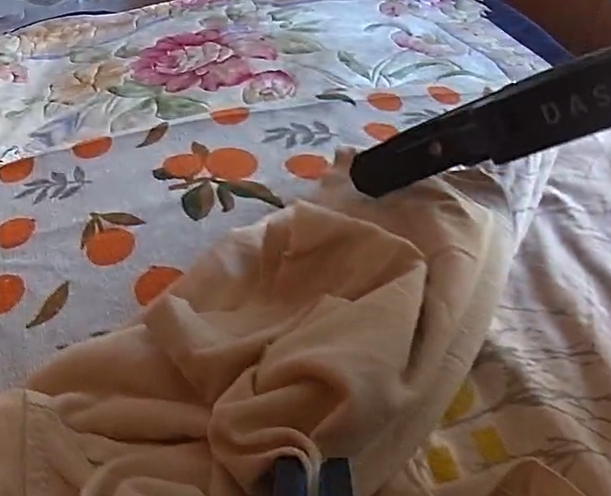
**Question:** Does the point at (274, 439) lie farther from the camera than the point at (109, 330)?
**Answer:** No.

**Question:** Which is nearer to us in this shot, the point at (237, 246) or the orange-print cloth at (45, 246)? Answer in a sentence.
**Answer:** The point at (237, 246) is closest.

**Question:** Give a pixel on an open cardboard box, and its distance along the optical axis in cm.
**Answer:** I don't see the open cardboard box anywhere in the frame.

